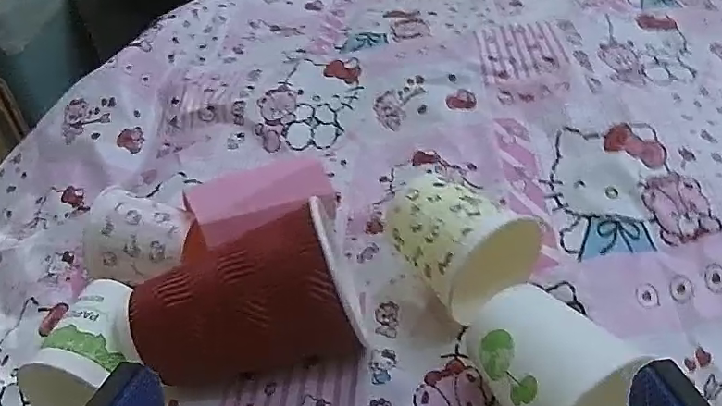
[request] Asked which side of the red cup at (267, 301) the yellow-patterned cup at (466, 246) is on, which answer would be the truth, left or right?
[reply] right
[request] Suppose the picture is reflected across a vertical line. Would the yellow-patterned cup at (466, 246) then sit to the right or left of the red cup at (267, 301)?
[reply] left
